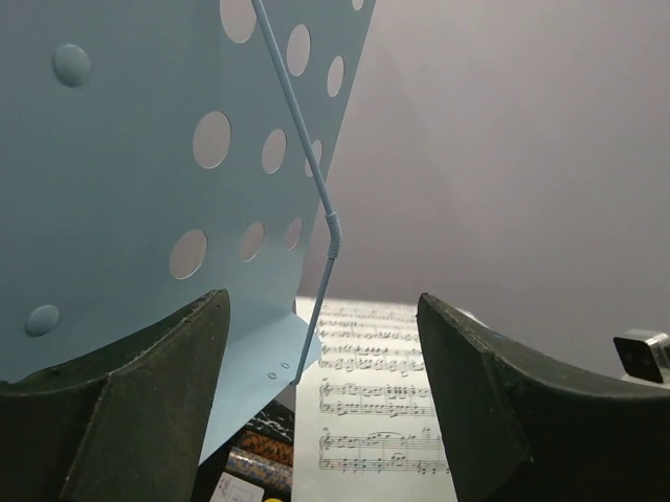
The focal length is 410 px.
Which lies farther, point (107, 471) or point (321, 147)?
point (321, 147)

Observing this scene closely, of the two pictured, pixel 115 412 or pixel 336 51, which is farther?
pixel 336 51

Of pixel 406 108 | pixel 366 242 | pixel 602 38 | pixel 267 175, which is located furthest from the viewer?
pixel 366 242

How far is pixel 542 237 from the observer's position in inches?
23.94

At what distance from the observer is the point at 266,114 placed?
16.4cm

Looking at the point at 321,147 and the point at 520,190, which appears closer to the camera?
the point at 321,147

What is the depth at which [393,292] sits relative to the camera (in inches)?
28.66

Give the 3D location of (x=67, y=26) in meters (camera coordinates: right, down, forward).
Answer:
(-0.057, -0.050, 0.088)

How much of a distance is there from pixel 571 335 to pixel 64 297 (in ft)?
2.238

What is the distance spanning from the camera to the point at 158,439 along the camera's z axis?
8.7cm

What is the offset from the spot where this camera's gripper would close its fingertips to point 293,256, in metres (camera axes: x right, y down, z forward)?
(-0.017, -0.017, 0.086)

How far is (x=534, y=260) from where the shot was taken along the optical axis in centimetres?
61.9

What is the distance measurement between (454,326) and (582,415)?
53 millimetres

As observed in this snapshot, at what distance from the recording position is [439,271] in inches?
26.97

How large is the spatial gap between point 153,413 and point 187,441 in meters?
0.026

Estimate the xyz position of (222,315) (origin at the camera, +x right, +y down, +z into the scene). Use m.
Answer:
(-0.036, 0.021, 0.140)

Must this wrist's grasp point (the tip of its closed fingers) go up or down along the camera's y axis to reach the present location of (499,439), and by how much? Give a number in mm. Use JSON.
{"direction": "down", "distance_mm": 18}

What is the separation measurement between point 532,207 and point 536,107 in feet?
0.468

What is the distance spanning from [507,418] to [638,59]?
643mm

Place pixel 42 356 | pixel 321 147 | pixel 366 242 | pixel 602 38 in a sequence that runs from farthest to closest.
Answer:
1. pixel 366 242
2. pixel 602 38
3. pixel 321 147
4. pixel 42 356

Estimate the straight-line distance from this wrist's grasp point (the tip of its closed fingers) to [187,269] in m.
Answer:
0.052

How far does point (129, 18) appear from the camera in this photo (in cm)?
10.0

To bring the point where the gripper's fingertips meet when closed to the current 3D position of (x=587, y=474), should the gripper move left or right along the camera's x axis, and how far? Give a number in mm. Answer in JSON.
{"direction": "right", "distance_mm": 39}

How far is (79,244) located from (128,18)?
0.059 meters

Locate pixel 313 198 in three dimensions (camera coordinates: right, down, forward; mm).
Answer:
(-8, -32, 234)

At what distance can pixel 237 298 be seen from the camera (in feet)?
0.638

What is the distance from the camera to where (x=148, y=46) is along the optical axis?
4.17 inches
